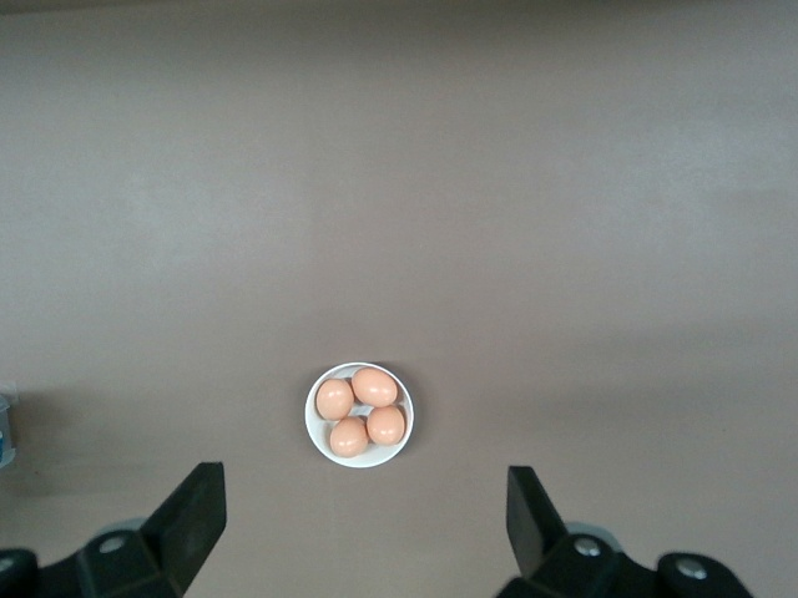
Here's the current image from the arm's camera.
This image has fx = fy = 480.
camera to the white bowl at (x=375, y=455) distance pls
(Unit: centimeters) ~53.7 centimeters
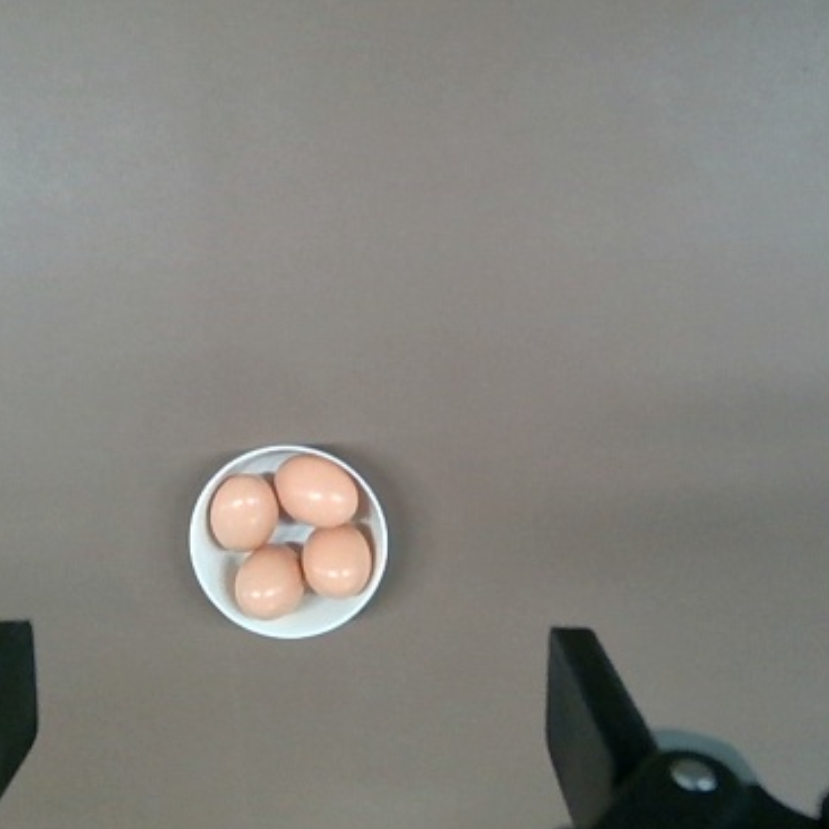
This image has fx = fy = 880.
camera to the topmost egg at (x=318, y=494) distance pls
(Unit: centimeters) ~52.1 centimeters
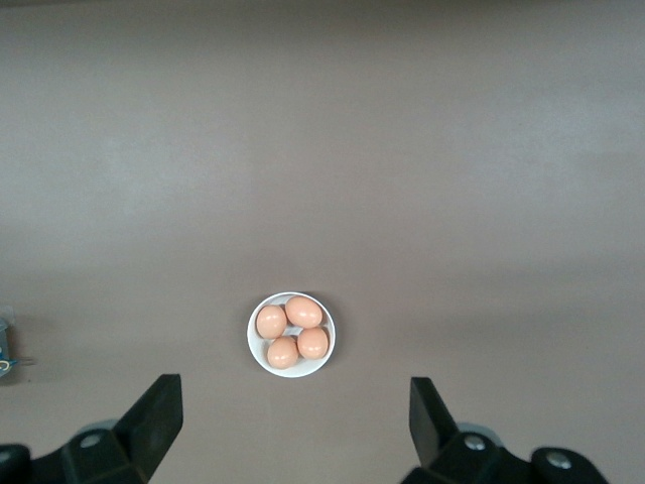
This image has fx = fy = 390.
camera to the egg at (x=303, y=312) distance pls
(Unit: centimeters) ~52.3 centimeters
